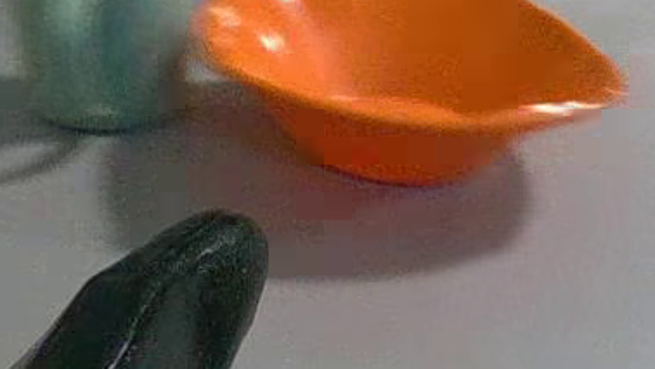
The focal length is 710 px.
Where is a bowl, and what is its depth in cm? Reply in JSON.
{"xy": [397, 80], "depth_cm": 39.3}
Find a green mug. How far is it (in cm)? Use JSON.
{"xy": [101, 6], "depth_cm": 29.5}
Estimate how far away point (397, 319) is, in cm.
24.5
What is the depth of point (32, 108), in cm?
34.4
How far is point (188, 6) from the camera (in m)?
0.337
